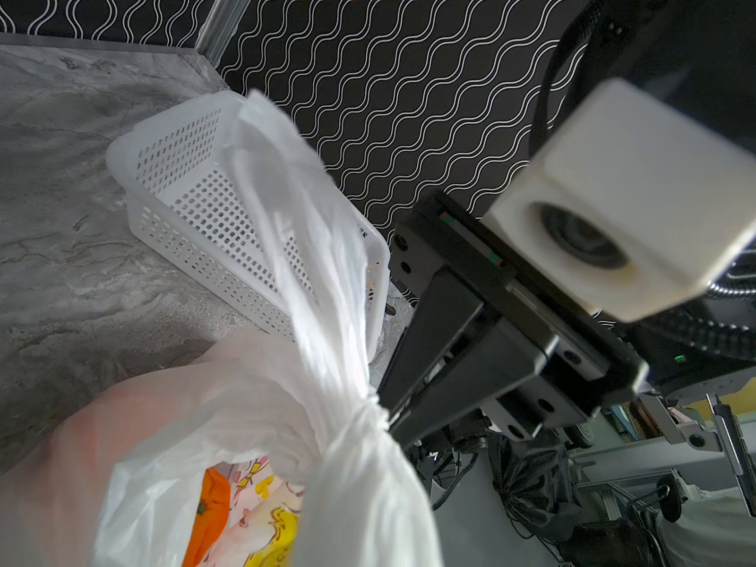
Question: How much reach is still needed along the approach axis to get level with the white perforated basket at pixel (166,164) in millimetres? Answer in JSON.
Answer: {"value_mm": 323}

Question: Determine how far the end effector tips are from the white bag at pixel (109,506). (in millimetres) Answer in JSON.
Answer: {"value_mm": 106}

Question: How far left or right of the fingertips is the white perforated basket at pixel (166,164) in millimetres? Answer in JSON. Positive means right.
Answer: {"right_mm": -238}

